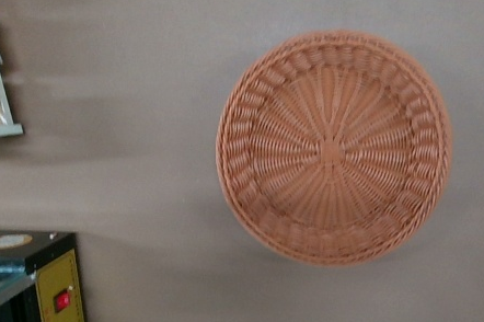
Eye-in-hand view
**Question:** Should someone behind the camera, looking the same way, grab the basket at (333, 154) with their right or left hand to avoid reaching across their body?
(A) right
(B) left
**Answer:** A

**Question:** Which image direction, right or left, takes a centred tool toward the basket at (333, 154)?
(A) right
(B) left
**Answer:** A

